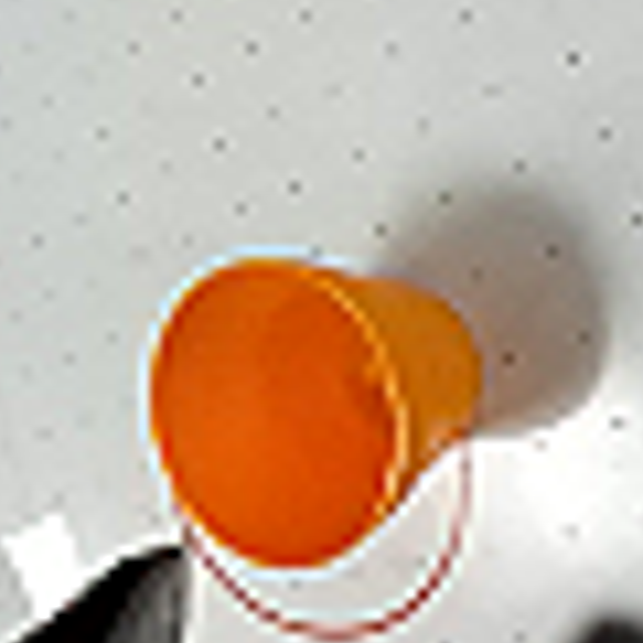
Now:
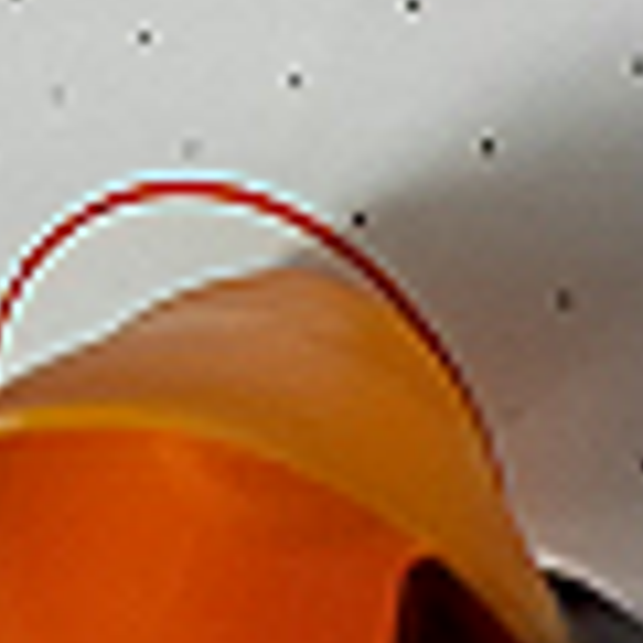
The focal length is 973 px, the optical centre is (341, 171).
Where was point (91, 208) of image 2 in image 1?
hidden
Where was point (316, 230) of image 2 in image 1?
hidden
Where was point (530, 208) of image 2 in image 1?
[495, 310]
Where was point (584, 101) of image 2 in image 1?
[526, 262]
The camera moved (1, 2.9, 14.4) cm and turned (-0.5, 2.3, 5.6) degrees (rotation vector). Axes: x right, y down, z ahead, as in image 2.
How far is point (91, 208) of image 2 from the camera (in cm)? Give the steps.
In image 1: hidden, so can't triangulate
Estimated depth ≈ 19.1 cm
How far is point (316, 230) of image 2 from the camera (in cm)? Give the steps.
In image 1: hidden, so can't triangulate
Estimated depth ≈ 16.4 cm
